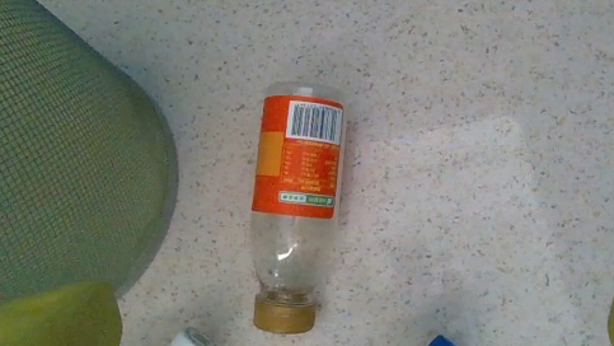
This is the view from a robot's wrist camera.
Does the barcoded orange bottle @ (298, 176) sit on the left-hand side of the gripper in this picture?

Yes.

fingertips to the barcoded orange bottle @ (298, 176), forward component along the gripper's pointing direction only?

About 19.4 centimeters.

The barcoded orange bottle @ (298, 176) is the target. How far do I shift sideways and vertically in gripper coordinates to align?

3.8 centimeters to the left, 9.5 centimeters down.

